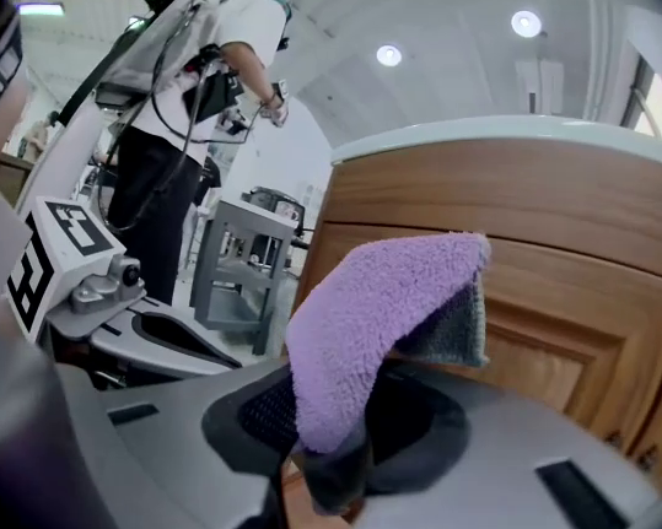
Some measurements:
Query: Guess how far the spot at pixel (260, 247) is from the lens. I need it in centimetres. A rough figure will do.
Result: 216 cm
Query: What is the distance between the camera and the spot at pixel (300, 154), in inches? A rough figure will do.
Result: 137 in
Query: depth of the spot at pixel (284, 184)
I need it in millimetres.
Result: 3383 mm
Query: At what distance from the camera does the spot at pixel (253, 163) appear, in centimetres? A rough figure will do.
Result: 279 cm
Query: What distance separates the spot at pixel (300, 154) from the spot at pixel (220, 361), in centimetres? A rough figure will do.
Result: 417 cm
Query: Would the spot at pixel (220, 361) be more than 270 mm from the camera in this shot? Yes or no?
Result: No
